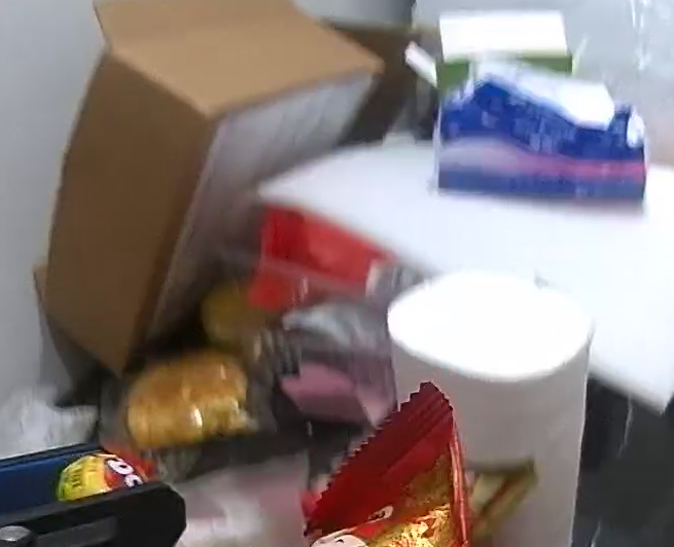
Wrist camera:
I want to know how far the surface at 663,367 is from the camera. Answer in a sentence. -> In camera coordinates, the surface at 663,367 has a depth of 0.270 m.
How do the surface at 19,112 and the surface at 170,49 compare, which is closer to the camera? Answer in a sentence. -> Of the surface at 19,112 and the surface at 170,49, the shallower in depth is the surface at 170,49.
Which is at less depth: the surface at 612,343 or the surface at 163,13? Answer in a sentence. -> Of the surface at 163,13 and the surface at 612,343, the one nearer the lens is the surface at 612,343.
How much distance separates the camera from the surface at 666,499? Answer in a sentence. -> The distance from the camera to the surface at 666,499 is 0.281 m.
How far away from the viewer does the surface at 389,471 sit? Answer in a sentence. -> Along the camera's viewing axis, the surface at 389,471 is 0.116 m out.
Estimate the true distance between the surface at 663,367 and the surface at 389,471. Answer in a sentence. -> From the surface at 663,367 to the surface at 389,471 it is 0.211 m.
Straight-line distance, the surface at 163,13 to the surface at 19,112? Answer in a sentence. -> The vector from the surface at 163,13 to the surface at 19,112 has a length of 0.150 m.
